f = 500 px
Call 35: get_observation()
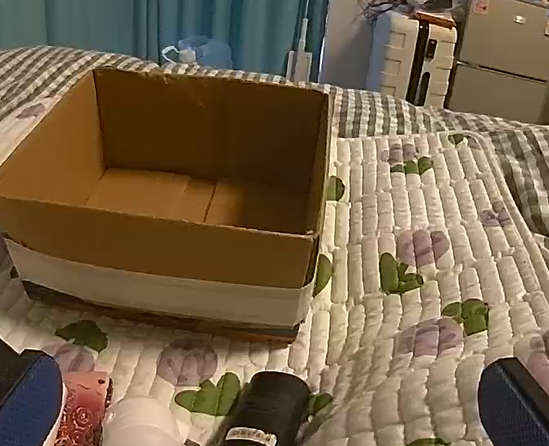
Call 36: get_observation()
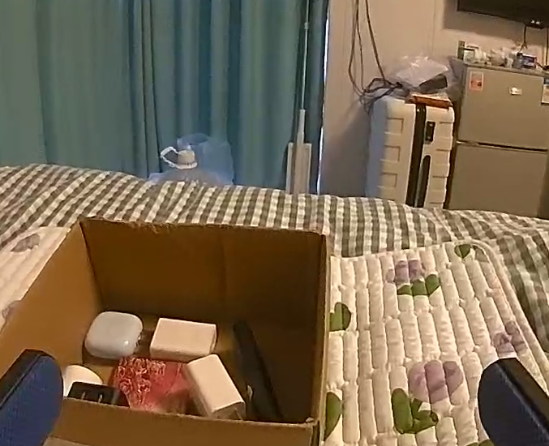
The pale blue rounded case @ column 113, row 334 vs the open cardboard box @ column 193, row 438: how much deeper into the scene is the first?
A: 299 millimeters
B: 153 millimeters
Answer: B
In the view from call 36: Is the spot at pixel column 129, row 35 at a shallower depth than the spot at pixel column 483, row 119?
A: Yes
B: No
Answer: B
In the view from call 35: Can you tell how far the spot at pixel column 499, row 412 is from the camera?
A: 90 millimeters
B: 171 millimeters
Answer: A
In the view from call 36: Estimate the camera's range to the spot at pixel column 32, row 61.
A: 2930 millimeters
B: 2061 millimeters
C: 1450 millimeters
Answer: C
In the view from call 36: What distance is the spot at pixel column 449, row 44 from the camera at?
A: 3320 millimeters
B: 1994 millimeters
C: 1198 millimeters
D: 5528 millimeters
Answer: B
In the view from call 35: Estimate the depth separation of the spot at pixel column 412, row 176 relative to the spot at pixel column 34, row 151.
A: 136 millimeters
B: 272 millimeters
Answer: A
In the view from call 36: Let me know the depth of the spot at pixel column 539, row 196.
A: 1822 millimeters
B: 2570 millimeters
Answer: A
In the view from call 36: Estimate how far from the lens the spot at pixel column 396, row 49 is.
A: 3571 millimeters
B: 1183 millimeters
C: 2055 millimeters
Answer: C
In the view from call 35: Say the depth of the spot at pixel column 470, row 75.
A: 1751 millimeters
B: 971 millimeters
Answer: A
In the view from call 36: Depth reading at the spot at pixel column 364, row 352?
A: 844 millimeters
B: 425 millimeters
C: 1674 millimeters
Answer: B
